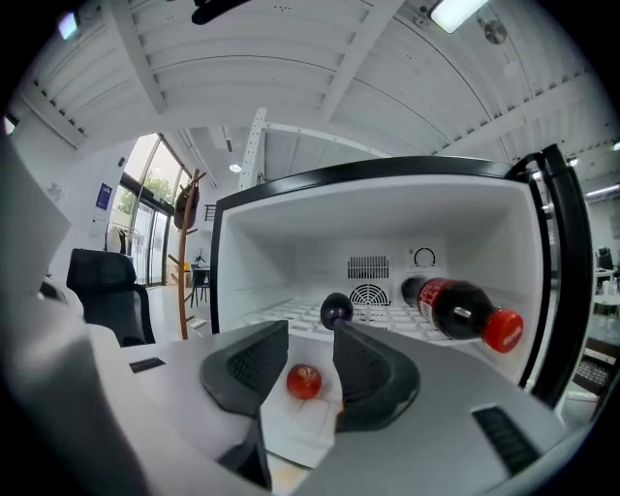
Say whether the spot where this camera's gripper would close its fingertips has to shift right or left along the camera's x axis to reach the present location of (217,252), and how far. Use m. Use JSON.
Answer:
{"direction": "left", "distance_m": 0.120}

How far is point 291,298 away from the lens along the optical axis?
13.11 inches

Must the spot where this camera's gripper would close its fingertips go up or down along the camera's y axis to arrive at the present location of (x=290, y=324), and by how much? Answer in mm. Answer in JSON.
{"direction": "down", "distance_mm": 51}

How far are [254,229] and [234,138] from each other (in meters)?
5.027

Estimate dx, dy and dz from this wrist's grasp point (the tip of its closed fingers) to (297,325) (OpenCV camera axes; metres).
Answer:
(-0.009, 0.050, 0.075)

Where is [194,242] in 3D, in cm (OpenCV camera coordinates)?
(-442.8, -22.0, 476.4)

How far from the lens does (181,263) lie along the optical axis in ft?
2.145

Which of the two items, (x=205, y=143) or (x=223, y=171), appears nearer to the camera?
(x=205, y=143)

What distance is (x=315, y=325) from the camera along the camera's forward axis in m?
0.183

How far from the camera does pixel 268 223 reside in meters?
0.211

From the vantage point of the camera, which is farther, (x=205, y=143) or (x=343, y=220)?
(x=205, y=143)

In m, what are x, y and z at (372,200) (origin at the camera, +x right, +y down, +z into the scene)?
(0.063, -0.049, 0.138)

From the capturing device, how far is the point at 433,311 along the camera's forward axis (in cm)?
12.2

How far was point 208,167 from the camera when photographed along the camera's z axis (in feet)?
15.159

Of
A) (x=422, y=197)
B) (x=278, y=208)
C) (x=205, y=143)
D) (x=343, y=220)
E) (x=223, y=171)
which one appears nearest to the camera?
(x=422, y=197)

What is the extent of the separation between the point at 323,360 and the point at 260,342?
1.047 feet

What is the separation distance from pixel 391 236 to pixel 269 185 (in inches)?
9.63

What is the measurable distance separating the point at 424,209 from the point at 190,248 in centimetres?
642.4

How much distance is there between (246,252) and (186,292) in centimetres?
505.7

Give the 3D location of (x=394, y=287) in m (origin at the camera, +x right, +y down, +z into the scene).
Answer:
(0.175, 0.080, 0.274)

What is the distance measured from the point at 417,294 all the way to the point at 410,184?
6.22 inches

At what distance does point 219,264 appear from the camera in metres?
0.180

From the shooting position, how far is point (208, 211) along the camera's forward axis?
548.3cm

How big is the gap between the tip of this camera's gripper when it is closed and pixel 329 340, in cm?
6.9

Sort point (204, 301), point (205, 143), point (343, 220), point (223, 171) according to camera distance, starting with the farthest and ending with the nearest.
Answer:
point (223, 171), point (205, 143), point (204, 301), point (343, 220)

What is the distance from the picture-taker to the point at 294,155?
0.846m

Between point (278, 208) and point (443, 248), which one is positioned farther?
point (443, 248)
